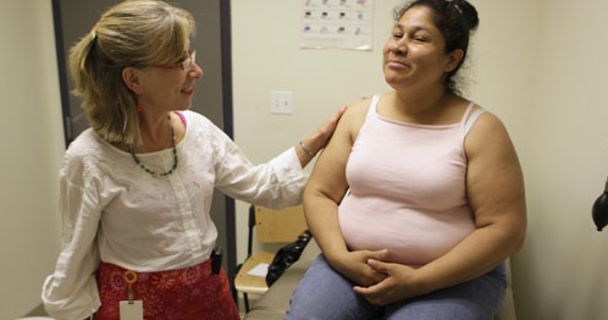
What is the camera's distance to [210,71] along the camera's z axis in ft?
7.59

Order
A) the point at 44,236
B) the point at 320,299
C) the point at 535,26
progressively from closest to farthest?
1. the point at 320,299
2. the point at 535,26
3. the point at 44,236

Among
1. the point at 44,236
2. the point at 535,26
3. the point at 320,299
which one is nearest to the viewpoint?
the point at 320,299

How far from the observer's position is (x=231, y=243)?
250cm

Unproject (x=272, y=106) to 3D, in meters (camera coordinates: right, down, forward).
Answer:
(-0.17, -0.29, 2.32)

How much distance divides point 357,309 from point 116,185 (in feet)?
2.24

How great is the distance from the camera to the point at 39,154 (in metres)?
2.45

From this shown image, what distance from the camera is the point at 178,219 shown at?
113 centimetres

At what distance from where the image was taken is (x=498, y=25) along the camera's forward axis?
211 centimetres

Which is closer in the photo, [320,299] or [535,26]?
[320,299]

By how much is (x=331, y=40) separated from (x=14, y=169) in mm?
1825

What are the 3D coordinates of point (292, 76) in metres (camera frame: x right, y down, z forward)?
(-0.06, -0.44, 2.28)

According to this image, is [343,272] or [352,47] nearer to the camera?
[343,272]

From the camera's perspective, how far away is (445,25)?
1.17m

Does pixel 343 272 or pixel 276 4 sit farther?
pixel 276 4

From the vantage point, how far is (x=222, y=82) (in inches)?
91.4

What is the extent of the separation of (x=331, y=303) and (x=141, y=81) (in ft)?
2.37

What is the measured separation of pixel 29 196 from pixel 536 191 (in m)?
2.63

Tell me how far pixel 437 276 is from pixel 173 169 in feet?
2.36

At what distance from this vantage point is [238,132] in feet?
7.81

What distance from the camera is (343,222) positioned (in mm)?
1242

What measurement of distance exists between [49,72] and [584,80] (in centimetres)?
264

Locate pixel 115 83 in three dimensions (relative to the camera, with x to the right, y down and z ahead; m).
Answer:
(-0.46, -0.18, 1.02)
